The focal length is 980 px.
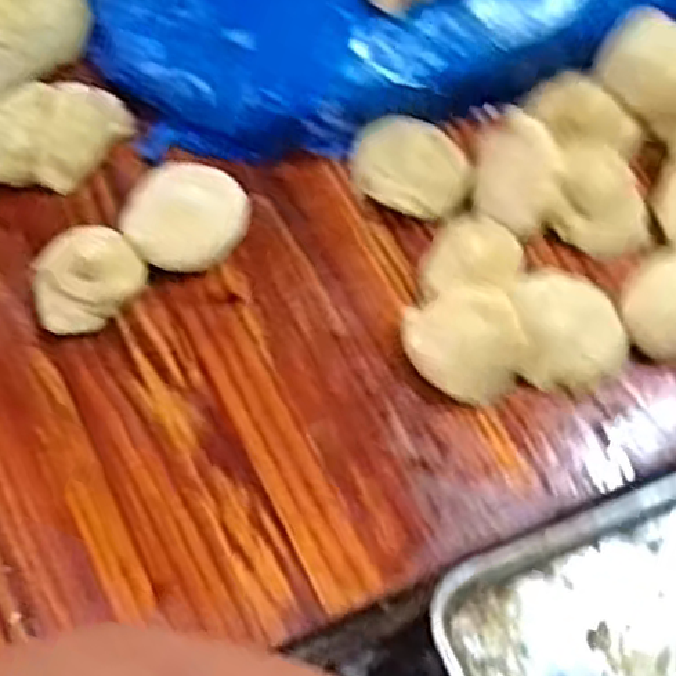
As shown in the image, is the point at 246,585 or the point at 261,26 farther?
the point at 261,26

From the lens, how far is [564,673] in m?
0.630

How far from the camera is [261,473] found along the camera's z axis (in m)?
0.666

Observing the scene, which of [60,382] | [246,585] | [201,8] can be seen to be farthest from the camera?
[201,8]

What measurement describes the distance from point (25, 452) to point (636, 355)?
17.24 inches

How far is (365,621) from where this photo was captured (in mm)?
644

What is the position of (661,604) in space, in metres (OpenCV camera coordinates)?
(0.216, 0.179, 0.654)

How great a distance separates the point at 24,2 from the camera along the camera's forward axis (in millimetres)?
776

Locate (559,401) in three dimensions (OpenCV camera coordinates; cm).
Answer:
(15.6, 4.6, 70.6)

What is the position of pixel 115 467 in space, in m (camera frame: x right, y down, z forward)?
(-0.153, 0.089, 0.664)

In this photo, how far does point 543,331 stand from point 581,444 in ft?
0.275

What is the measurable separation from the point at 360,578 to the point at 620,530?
0.184 m

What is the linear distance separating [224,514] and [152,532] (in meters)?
0.049

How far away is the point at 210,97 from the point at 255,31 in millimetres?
58

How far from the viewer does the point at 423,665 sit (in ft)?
2.133

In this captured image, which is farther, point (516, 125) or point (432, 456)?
point (516, 125)

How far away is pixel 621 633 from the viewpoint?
645 millimetres

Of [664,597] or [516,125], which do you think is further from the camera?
[516,125]

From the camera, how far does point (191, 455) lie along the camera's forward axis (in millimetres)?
670

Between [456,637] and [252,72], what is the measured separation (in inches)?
17.05

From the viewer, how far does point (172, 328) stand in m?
0.709

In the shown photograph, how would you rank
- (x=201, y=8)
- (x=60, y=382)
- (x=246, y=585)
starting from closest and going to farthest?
(x=246, y=585) → (x=60, y=382) → (x=201, y=8)

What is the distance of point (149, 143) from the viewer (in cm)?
77.1
